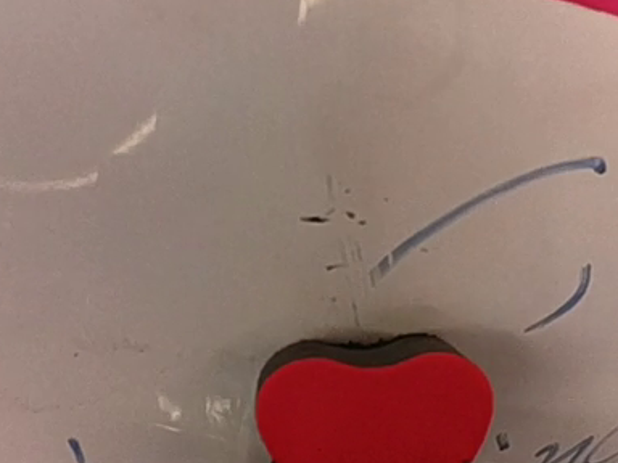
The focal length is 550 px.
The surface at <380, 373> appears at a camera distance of 3.2 in.
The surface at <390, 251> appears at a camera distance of 3.6 in.
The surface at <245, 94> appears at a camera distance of 3.0 in.
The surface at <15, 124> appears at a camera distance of 2.9 in.
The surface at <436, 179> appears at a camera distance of 3.4 in.
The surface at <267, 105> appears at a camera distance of 3.1 in.
